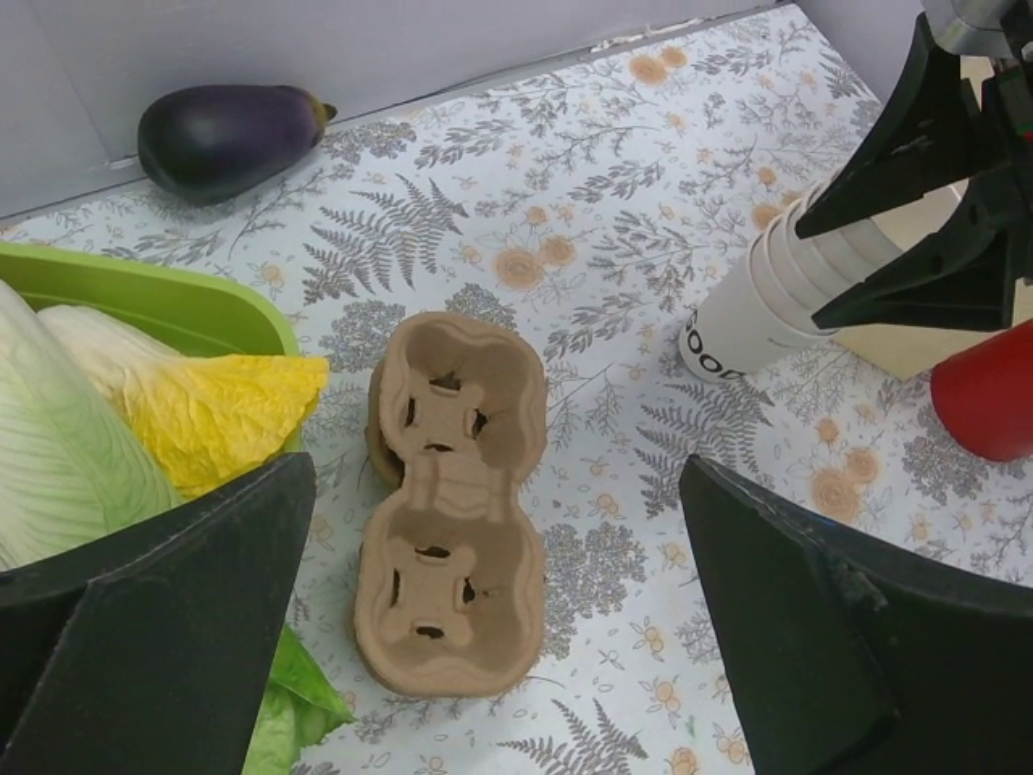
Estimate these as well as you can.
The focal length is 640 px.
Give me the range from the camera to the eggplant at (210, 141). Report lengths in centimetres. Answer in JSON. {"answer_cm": 43.5}
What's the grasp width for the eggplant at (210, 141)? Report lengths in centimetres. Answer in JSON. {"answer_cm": 7.5}
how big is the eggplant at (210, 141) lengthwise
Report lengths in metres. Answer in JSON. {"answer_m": 0.123}
